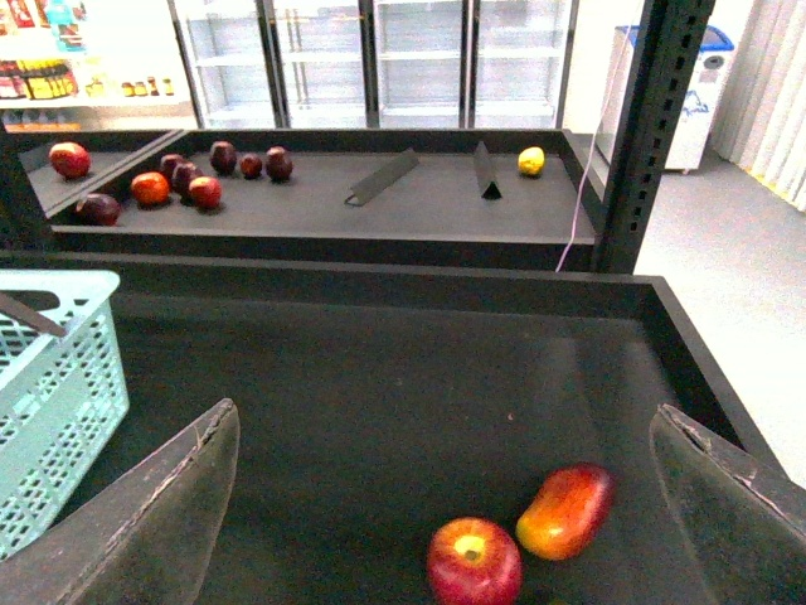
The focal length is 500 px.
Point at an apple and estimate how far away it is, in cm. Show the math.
Pixel: (474, 557)
Edge pixels: (427, 560), (520, 560)
Apparent size = 520 − 427 = 93 px
Real size ≈ 7.8 cm
Distance from the camera = focal length × real size / apparent size = 500 × 7.8 / 93 = 41.9 cm
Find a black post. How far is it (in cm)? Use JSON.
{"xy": [673, 24], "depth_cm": 59.1}
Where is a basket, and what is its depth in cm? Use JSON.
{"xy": [63, 385], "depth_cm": 53.2}
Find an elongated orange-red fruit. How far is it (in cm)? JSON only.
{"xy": [569, 509], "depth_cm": 46.2}
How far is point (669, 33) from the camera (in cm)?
59.9
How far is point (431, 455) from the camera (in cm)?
58.6
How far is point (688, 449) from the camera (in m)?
0.09
